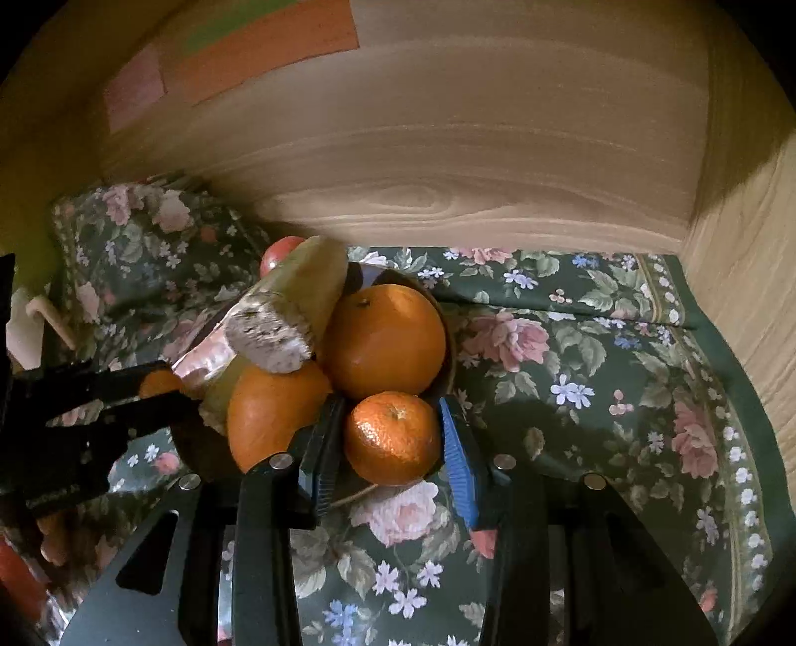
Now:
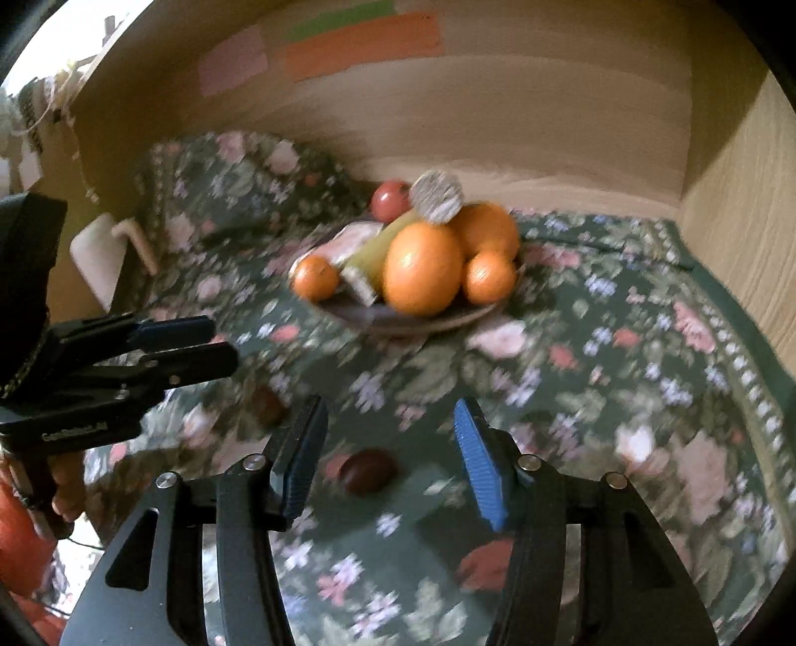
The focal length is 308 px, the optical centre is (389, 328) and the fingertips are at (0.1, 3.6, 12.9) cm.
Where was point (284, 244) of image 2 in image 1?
[179, 322]
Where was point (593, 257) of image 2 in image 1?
[567, 333]
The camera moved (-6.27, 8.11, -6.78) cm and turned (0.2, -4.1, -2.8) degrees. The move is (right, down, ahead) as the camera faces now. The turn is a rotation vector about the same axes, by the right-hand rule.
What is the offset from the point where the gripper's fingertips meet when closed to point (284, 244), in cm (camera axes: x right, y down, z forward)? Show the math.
Same point in image 1: (179, 322)
Lens distortion: too large to triangulate
Estimated depth ≈ 32.5 cm
Right of the camera ≈ -11.9 cm
Down from the camera ≈ -9.5 cm
From the fingertips = (right, down, depth) - fingertips = (-11.9, -9.5, 32.5) - (0.1, 3.6, 12.9) = (-12.0, -13.1, 19.6) cm
Between the fingers? no
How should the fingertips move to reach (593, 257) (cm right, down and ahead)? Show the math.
Same point in image 1: (567, 333)
Lens distortion: too large to triangulate
Estimated depth ≈ 24.7 cm
Right of the camera ≈ 20.0 cm
Down from the camera ≈ -7.0 cm
From the fingertips = (right, down, depth) - fingertips = (20.0, -7.0, 24.7) - (0.1, 3.6, 12.9) = (19.9, -10.6, 11.8) cm
Between the fingers? no
